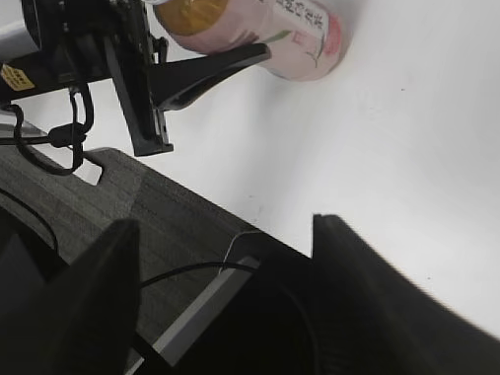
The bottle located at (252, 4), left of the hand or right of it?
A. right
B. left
A

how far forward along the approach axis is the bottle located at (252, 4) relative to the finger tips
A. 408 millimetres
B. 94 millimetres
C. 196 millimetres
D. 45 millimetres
C

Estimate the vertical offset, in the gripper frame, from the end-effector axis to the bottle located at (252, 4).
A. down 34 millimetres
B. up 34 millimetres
B

